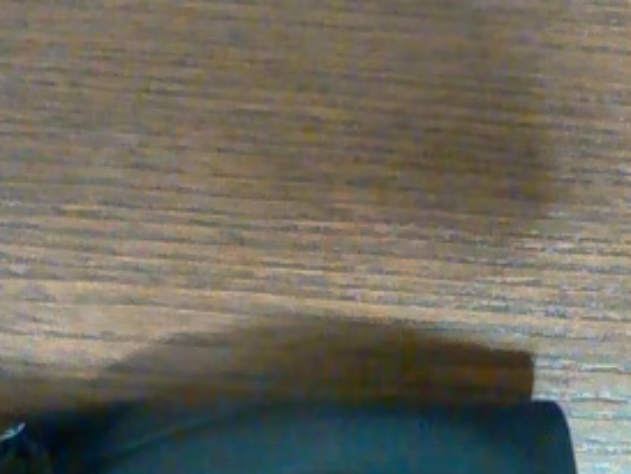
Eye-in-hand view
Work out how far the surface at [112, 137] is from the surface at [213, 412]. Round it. 5 cm
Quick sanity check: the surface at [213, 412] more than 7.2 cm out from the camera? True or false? true
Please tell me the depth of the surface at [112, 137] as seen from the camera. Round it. 14 cm
